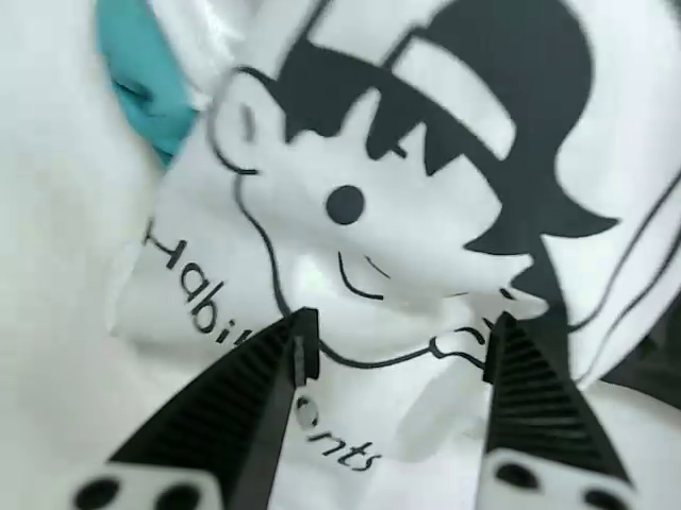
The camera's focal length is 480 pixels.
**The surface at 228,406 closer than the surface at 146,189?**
Yep

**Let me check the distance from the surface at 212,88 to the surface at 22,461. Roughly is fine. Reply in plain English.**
The surface at 212,88 and the surface at 22,461 are 0.23 m apart.

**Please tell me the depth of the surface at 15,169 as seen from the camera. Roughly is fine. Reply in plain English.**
The distance between the lens and the surface at 15,169 is 0.23 m.

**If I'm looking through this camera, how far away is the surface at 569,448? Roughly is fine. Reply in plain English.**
From where the picture was taken, the surface at 569,448 is about 0.08 m away.

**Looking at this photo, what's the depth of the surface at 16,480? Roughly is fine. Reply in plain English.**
The surface at 16,480 has a depth from the camera of 0.27 m.

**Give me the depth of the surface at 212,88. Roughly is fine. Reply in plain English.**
The surface at 212,88 is at a depth of 0.20 m.

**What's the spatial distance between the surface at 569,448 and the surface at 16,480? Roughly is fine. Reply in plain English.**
The surface at 16,480 lies at a distance from the surface at 569,448 of about 0.31 m.

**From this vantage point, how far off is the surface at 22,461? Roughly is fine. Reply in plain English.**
The depth of the surface at 22,461 is 0.27 m.

